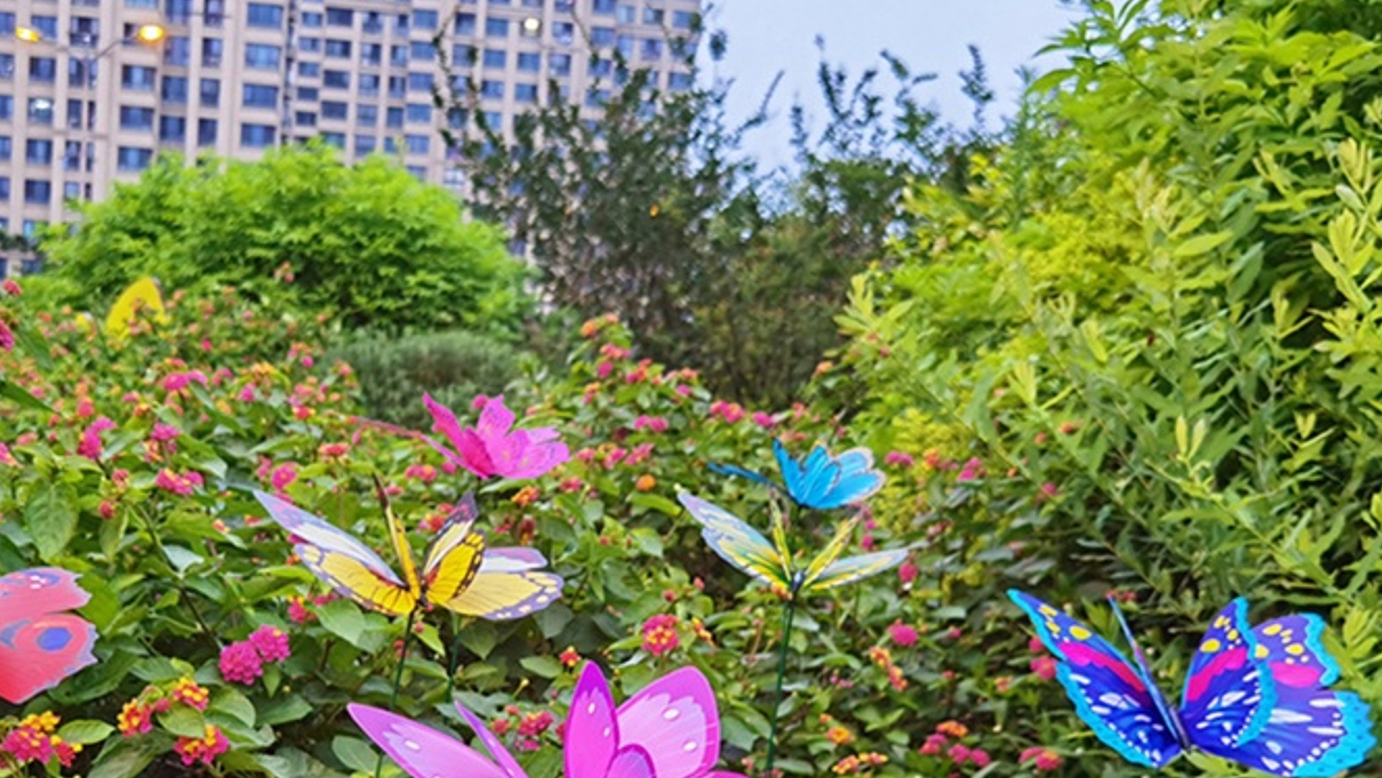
measured depth of the blue butterfly located at <1218, 695>	1.3 metres
